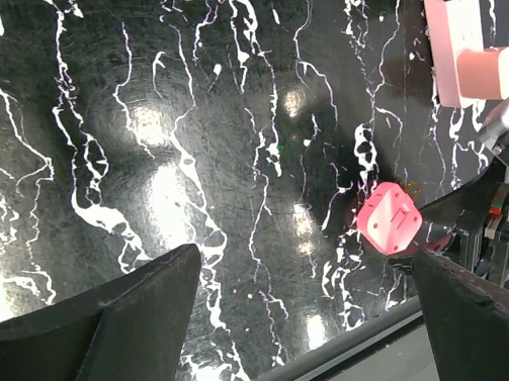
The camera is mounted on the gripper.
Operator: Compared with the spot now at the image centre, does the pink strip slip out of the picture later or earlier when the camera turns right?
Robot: Later
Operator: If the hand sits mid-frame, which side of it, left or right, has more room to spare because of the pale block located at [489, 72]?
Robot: Left
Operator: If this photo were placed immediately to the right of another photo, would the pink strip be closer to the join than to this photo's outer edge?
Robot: No
